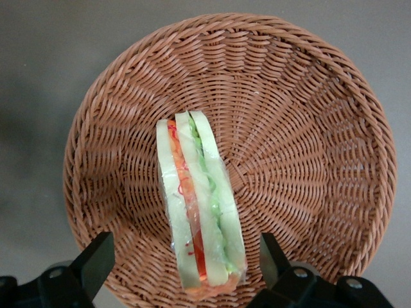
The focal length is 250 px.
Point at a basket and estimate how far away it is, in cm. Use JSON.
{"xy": [308, 128], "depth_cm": 25.4}
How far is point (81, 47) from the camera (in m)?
0.253
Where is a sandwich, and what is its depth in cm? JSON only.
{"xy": [200, 205], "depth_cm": 17.9}
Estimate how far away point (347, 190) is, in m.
0.243
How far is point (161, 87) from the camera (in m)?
0.244
